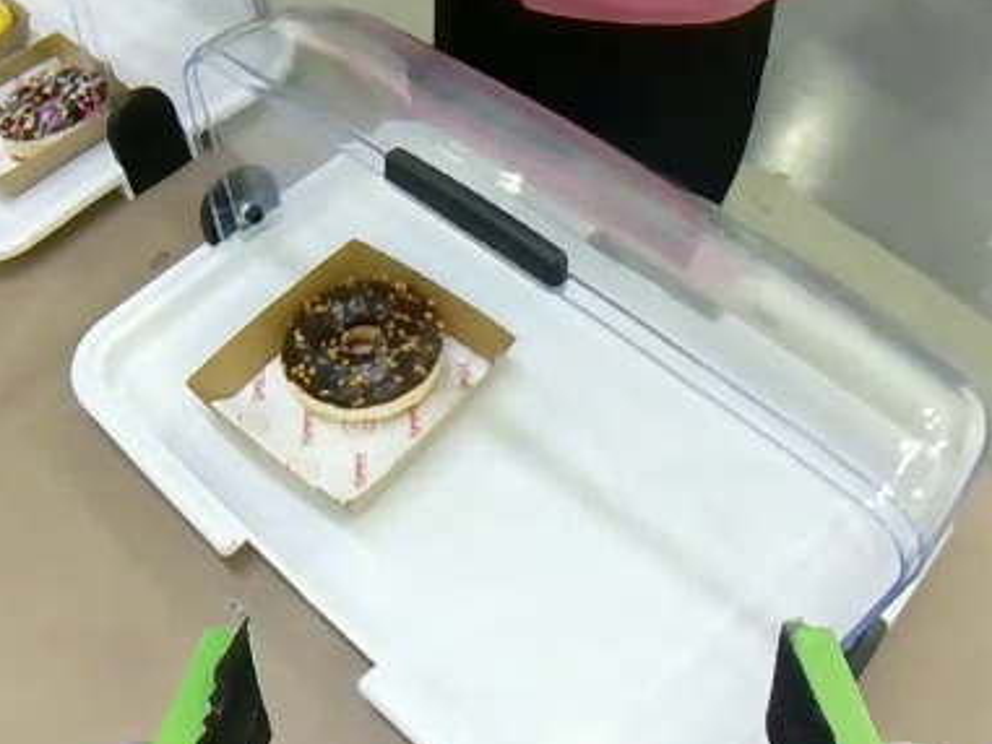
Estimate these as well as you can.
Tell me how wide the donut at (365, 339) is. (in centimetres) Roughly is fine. Around 9 cm, I'd say.
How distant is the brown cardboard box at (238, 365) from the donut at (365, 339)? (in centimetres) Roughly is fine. My estimate is 8 cm.
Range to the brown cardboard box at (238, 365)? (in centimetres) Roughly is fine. I'd say 54 cm.
